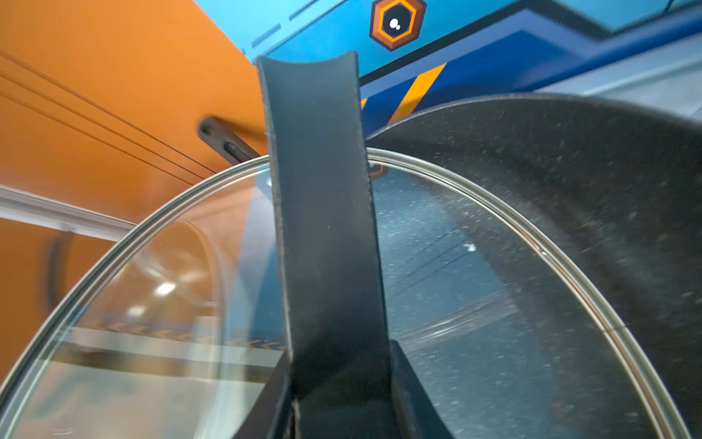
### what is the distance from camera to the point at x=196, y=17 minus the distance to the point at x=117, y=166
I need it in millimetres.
-198 millimeters.

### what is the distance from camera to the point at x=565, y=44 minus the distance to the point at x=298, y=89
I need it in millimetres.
121 millimeters.

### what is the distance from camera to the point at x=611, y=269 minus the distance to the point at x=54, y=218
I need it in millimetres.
-370 millimeters.

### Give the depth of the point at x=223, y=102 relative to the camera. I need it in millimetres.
284 millimeters.

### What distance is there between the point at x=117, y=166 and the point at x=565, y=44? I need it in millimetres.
602 millimeters.

